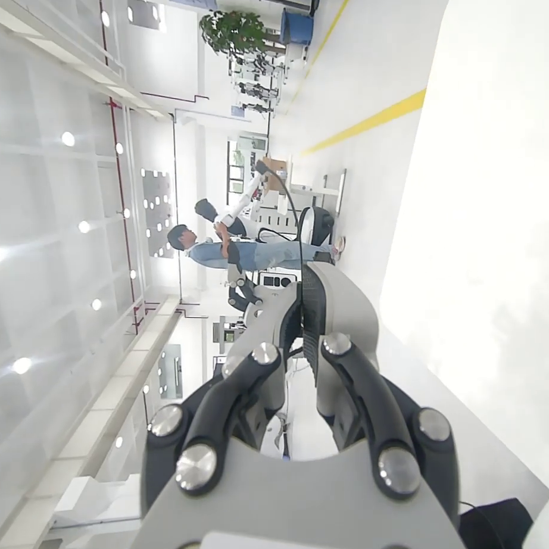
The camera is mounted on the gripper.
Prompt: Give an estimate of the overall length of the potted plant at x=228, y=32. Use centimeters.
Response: 110.3 cm

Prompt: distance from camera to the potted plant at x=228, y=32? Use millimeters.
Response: 4286 mm

